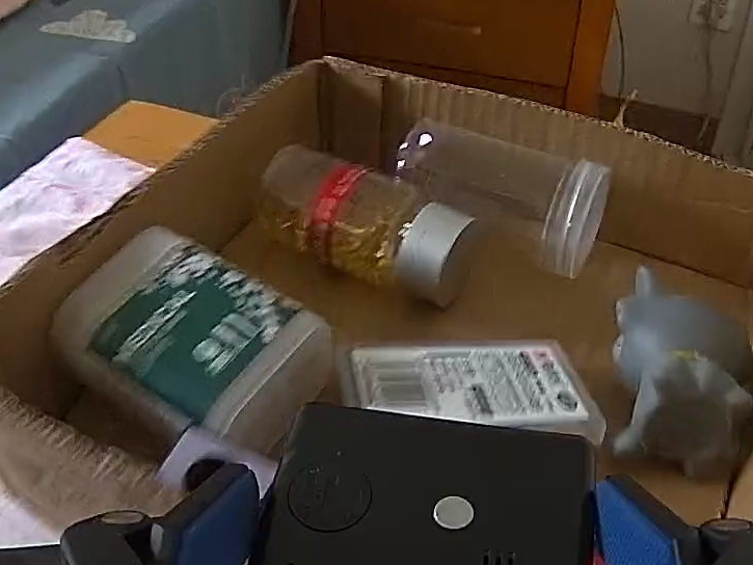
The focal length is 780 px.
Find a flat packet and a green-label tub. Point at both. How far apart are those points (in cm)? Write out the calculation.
Flat packet: pixel (477, 388), depth ~ 26.7 cm
Green-label tub: pixel (191, 331), depth ~ 24.9 cm
Difference in the image plane ~ 9.7 cm
Depth difference = 26.7 - 24.9 = 1.8 cm
Distance = sqrt(difference in the image plane**2 + depth difference**2) = sqrt(9.7**2 + 1.8**2) = 9.9 cm
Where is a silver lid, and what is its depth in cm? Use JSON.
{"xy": [436, 254], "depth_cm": 29.9}
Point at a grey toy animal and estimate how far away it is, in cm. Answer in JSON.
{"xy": [684, 399], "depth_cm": 23.6}
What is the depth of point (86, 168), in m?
0.415
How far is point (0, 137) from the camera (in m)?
0.611
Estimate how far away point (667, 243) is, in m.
0.354
